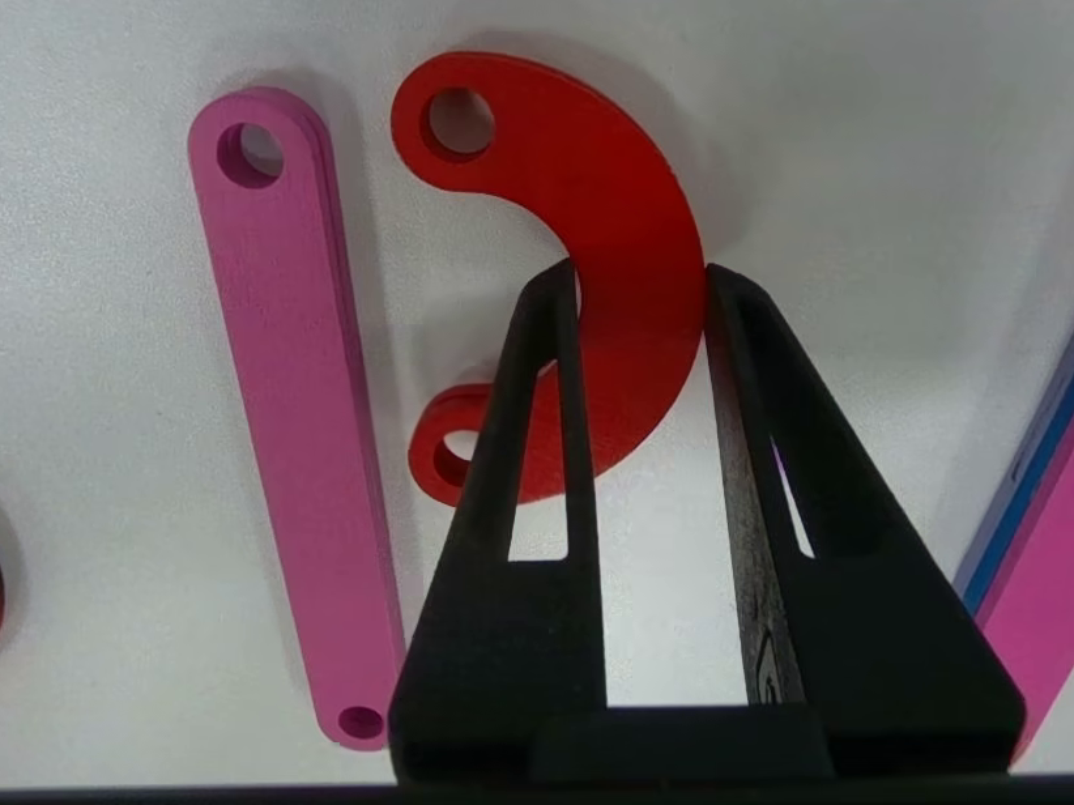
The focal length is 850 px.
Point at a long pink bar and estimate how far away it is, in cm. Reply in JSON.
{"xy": [268, 214], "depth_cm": 11.9}
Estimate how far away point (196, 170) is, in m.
0.115
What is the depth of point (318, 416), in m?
0.134
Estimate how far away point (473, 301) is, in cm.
13.2
